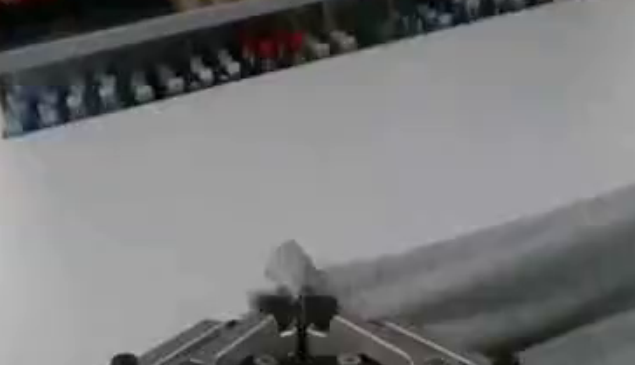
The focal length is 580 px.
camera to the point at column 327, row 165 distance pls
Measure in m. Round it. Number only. 0.38
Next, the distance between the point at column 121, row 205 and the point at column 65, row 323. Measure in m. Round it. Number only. 0.11
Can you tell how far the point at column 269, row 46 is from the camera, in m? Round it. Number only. 1.33
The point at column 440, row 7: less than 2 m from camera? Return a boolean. true
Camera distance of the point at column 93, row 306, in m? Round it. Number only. 0.27
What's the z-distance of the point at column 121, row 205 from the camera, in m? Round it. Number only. 0.36
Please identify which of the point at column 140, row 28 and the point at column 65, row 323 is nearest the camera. point at column 65, row 323
